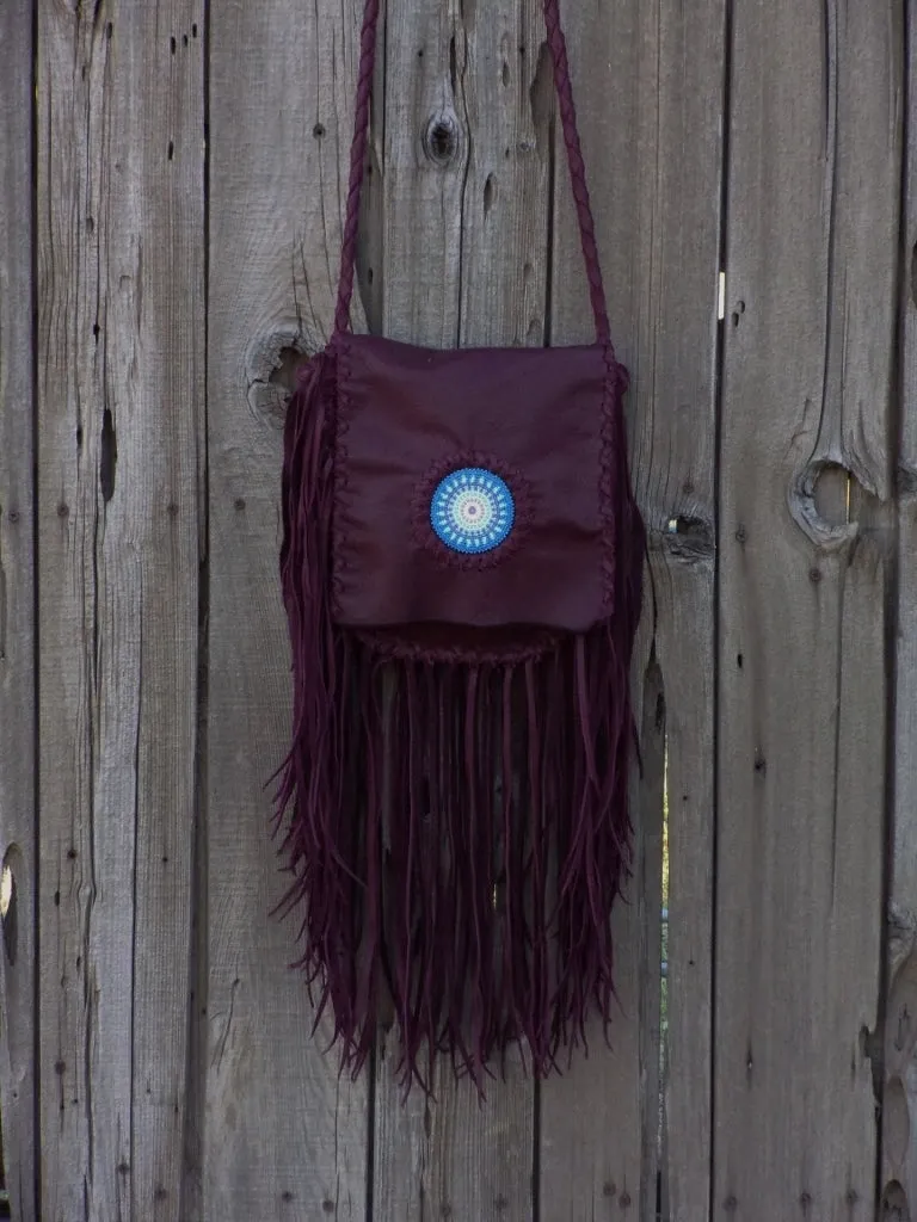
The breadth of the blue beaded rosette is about 0.07 meters.
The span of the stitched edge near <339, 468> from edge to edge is 0.01 meters.
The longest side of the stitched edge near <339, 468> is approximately 0.22 meters.
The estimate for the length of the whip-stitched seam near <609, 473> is 0.21 meters.
